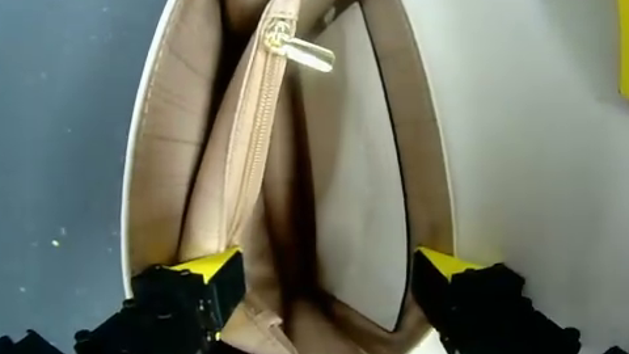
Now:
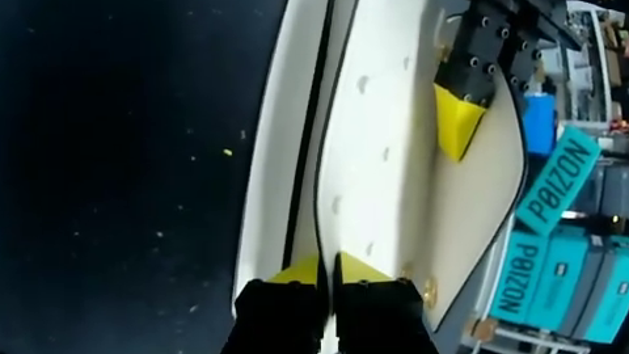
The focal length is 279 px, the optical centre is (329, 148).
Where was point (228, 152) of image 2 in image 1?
[56, 242]
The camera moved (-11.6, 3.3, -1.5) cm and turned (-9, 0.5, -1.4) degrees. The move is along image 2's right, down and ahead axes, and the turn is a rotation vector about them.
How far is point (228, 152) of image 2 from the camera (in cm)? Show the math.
Match in image 1: (56, 242)
Lens distortion: too large to triangulate
Depth by eye: about 11.4 cm
